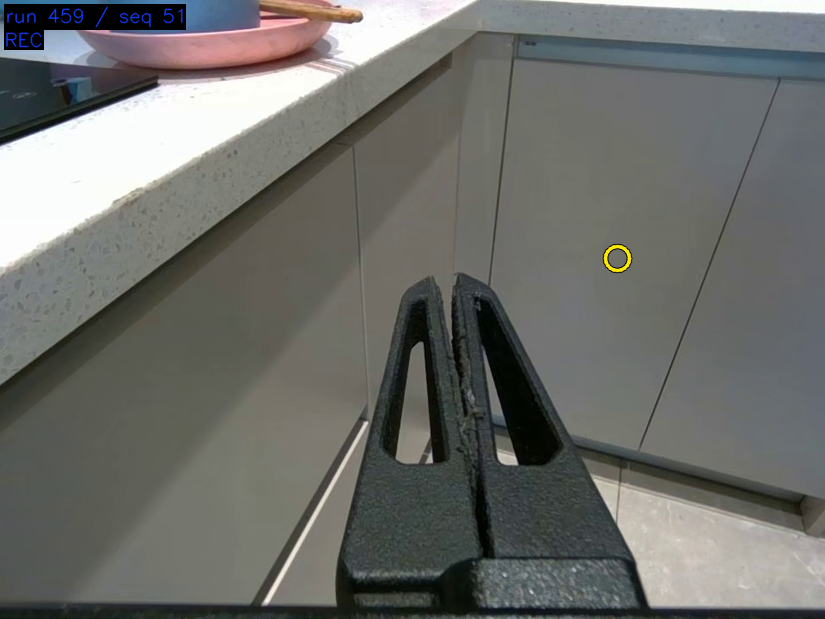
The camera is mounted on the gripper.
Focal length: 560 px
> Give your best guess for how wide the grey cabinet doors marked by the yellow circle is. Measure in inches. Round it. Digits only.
12
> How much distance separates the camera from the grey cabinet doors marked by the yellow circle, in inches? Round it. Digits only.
33
